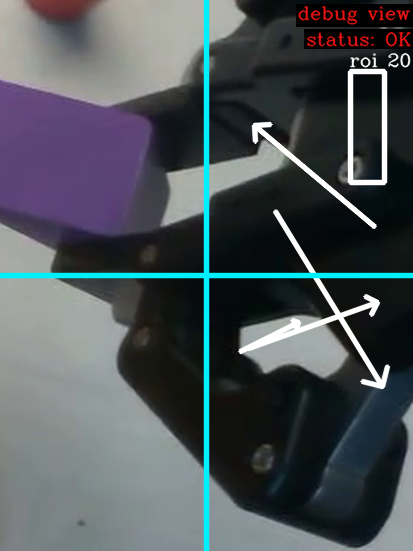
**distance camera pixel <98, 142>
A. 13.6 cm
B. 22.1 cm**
B.

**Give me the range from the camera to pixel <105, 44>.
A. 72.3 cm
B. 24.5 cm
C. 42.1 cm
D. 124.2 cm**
C.

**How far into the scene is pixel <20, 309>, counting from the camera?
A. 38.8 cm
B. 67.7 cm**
A.

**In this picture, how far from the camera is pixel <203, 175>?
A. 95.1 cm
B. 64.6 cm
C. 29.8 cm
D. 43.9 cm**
D.

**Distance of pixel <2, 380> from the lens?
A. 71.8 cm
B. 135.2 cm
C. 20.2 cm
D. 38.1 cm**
D.

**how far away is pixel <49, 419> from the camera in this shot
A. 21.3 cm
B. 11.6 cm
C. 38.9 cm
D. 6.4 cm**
C.

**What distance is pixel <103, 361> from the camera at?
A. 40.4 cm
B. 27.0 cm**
A.

